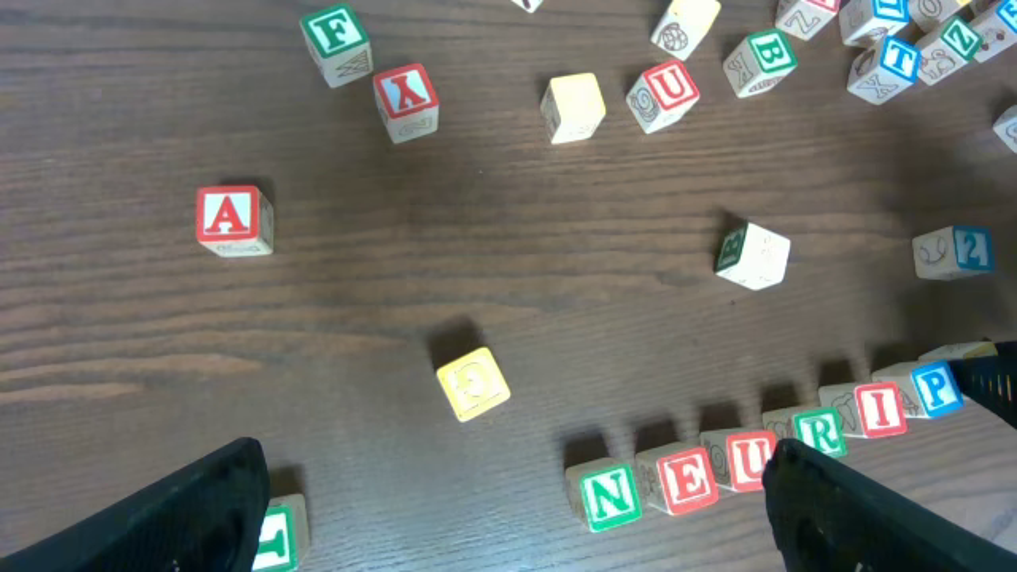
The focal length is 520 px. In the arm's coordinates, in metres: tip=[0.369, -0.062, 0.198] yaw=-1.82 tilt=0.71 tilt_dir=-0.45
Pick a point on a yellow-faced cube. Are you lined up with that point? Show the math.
Yellow-faced cube: pixel (474, 386)
Going straight down, the gripper lands at: (444, 430)
Offset right in the image ≈ 0.013 m
Offset up in the image ≈ 0.024 m
Image right, in the arm's axes = (cos(yaw), sin(yaw)) = (cos(-1.82), sin(-1.82)) = (-0.247, -0.969)
Image up, in the arm's axes = (-sin(yaw), cos(yaw)) = (0.969, -0.247)
Move = offset right × image right + offset up × image up = 0.013 × (-0.247, -0.969) + 0.024 × (0.969, -0.247) = (0.020, -0.019) m
Target = tip + move = (0.369, -0.062) + (0.020, -0.019) = (0.389, -0.081) m
Length of the move = √(0.020² + (-0.019)²) = 0.028 m
Lined up (within 0.02 m)? 0.028 ≥ 0.02, so no
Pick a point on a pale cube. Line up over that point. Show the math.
Pale cube: pixel (757, 248)
Going straight down, the gripper lands at: (444, 430)
Offset right in the image ≈ 0.183 m
Offset up in the image ≈ 0.111 m
Image right, in the arm's axes = (cos(yaw), sin(yaw)) = (cos(-1.82), sin(-1.82)) = (-0.247, -0.969)
Image up, in the arm's axes = (-sin(yaw), cos(yaw)) = (0.969, -0.247)
Move = offset right × image right + offset up × image up = 0.183 × (-0.247, -0.969) + 0.111 × (0.969, -0.247) = (0.062, -0.205) m
Target = tip + move = (0.369, -0.062) + (0.062, -0.205) = (0.431, -0.267) m
Length of the move = √(0.062² + (-0.205)²) = 0.214 m
Lined up to begin with (within 0.02 m)? 0.214 ≥ 0.02, so no
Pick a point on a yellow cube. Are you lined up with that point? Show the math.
Yellow cube: pixel (574, 110)
Going straight down, the gripper lands at: (444, 430)
Offset right in the image ≈ 0.067 m
Offset up in the image ≈ 0.189 m
Image right, in the arm's axes = (cos(yaw), sin(yaw)) = (cos(-1.82), sin(-1.82)) = (-0.247, -0.969)
Image up, in the arm's axes = (-sin(yaw), cos(yaw)) = (0.969, -0.247)
Move = offset right × image right + offset up × image up = 0.067 × (-0.247, -0.969) + 0.189 × (0.969, -0.247) = (0.167, -0.112) m
Target = tip + move = (0.369, -0.062) + (0.167, -0.112) = (0.536, -0.174) m
Length of the move = √(0.167² + (-0.112)²) = 0.201 m
Lined up (within 0.02 m)? 0.201 ≥ 0.02, so no
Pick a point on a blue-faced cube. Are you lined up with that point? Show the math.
Blue-faced cube: pixel (955, 256)
Going straight down, the gripper lands at: (444, 430)
Offset right in the image ≈ 0.329 m
Offset up in the image ≈ 0.115 m
Image right, in the arm's axes = (cos(yaw), sin(yaw)) = (cos(-1.82), sin(-1.82)) = (-0.247, -0.969)
Image up, in the arm's axes = (-sin(yaw), cos(yaw)) = (0.969, -0.247)
Move = offset right × image right + offset up × image up = 0.329 × (-0.247, -0.969) + 0.115 × (0.969, -0.247) = (0.030, -0.347) m
Target = tip + move = (0.369, -0.062) + (0.030, -0.347) = (0.399, -0.409) m
Length of the move = √(0.030² + (-0.347)²) = 0.348 m
Lined up (within 0.02 m)? 0.348 ≥ 0.02, so no
